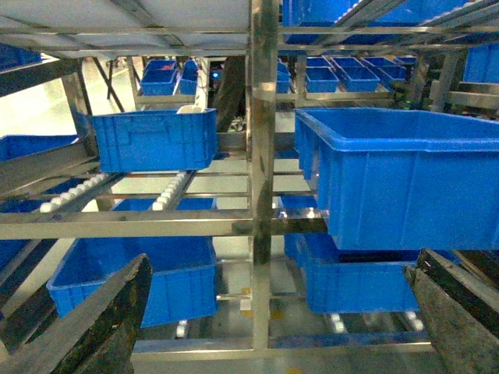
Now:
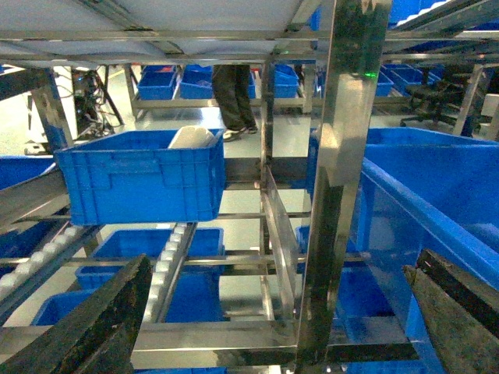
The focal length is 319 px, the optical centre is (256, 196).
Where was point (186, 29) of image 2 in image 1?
[184, 25]
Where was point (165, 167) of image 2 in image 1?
[170, 127]
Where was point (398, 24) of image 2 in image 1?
[335, 21]
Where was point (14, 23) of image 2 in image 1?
[79, 23]
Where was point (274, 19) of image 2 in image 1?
[239, 18]
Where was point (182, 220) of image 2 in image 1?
[183, 169]
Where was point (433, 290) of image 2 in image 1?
on the gripper
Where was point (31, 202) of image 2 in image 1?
[64, 163]
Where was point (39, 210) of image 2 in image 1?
[70, 170]
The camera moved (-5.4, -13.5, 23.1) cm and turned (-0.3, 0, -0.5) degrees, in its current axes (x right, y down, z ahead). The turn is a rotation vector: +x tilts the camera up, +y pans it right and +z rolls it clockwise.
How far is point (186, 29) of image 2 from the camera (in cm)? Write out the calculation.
In image 1: (184, 25)
Lens distortion: small
Corrected for the turn = (184, 25) rotated by (0.3, 0, 0.5) degrees = (185, 22)
Disparity in y = 22 - 29 = -7 px, too small to triangulate
Depth: about 42.9 cm
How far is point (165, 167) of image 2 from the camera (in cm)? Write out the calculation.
In image 1: (170, 127)
Lens distortion: small
Corrected for the turn = (170, 127) rotated by (0.3, 0, 0.5) degrees = (171, 125)
Disparity in y = 125 - 167 = -42 px
Pixels from centre = 125 - 196 = -71 px
Depth = (focal length * move down - pixels from centre * move ahead) / disparity = (319 * (-13.5) - (-71) * 23.1) / (-42) = (-4306.5 - (-1640.1)) / (-42) = -2666.4 / (-42) = 63.5 cm
